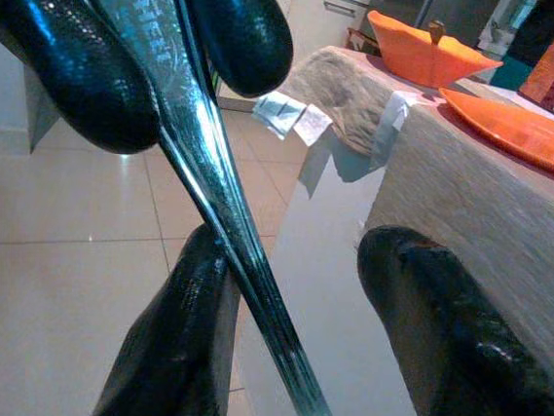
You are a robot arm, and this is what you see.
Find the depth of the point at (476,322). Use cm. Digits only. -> 6.1
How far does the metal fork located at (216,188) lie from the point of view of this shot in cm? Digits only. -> 7.9
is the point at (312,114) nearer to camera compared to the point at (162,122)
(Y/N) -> N
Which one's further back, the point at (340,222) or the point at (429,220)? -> point at (340,222)
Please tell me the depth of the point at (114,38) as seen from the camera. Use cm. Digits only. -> 7.3
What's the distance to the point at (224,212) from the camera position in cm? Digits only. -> 7.8
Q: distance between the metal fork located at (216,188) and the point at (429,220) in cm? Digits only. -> 39.4
